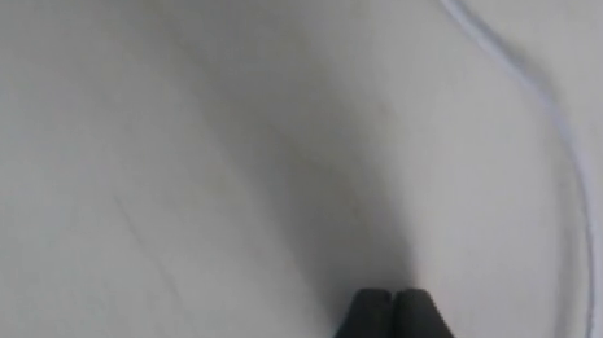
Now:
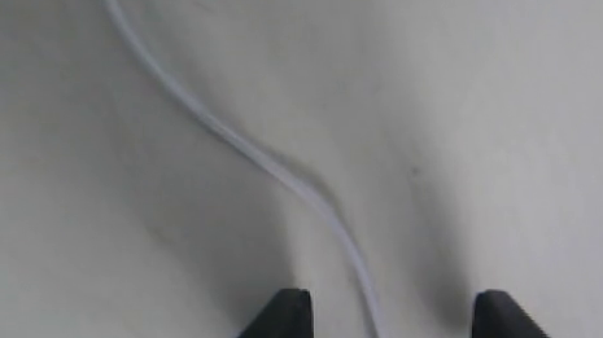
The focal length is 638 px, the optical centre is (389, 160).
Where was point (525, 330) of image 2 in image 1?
on the gripper
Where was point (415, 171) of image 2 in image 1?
out of view
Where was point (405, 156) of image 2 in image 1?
out of view
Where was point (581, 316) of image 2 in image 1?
out of view
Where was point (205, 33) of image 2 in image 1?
out of view
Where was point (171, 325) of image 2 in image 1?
[380, 207]
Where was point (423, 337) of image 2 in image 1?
out of view
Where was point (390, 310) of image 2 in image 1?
[585, 224]
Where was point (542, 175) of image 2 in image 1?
out of view
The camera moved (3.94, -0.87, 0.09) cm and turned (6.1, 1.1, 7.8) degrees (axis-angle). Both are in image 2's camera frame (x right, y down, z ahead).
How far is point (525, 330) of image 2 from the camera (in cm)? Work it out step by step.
In image 1: it moves with the camera, so can't triangulate
Estimated depth ≈ 9.9 cm
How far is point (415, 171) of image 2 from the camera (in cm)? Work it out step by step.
In image 1: out of view, so can't triangulate
Estimated depth ≈ 13.0 cm
